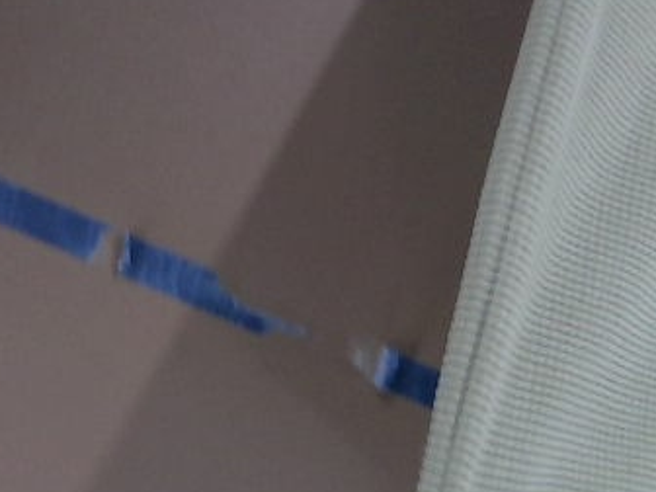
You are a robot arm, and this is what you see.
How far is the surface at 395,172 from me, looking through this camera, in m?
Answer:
0.229
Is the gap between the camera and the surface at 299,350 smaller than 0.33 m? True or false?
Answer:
True.
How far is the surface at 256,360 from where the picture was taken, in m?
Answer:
0.229
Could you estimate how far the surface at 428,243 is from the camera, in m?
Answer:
0.234
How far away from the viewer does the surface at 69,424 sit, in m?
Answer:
0.221
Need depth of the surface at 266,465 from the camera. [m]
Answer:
0.234
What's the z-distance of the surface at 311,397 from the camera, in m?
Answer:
0.233
